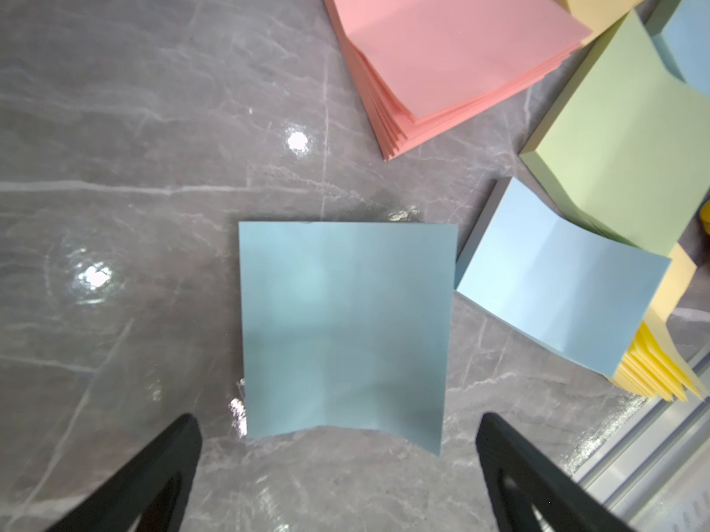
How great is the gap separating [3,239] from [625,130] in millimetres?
245

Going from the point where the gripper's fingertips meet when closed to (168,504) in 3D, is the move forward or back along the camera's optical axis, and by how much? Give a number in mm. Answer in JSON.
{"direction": "back", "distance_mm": 18}

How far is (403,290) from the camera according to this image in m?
0.111

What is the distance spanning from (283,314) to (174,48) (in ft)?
0.297

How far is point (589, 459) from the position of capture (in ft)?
0.612

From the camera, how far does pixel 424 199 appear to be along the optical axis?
12.8 cm

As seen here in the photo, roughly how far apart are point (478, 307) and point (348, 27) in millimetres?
121

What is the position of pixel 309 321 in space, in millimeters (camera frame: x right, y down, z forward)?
(-18, 20, 114)

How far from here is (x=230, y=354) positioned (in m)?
0.112

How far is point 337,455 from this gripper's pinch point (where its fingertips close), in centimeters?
4.8

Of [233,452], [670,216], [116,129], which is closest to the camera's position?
[116,129]

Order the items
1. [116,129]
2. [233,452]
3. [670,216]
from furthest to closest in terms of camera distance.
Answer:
[670,216] > [233,452] > [116,129]

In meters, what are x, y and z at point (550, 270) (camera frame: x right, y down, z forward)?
(0.090, 0.002, 0.142)

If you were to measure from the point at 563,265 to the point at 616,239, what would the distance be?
0.091ft

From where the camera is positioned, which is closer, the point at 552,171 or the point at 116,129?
the point at 116,129

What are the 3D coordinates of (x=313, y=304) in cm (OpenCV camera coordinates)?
(-1.6, 1.4, 11.3)

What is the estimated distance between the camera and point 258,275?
0.346 ft

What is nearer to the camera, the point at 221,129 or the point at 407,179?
the point at 221,129

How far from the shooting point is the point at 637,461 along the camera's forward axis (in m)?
0.204

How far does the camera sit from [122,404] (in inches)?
4.05

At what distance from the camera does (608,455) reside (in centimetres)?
19.3

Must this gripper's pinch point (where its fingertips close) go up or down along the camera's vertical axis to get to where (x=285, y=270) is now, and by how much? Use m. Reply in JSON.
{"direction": "up", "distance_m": 0.047}

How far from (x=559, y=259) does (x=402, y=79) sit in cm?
10.5

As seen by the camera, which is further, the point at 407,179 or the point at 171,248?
the point at 407,179

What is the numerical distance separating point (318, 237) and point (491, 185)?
84 millimetres

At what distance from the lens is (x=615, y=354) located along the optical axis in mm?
129

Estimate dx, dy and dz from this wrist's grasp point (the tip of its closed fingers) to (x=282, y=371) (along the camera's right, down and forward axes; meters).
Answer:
(-0.023, -0.011, 0.018)
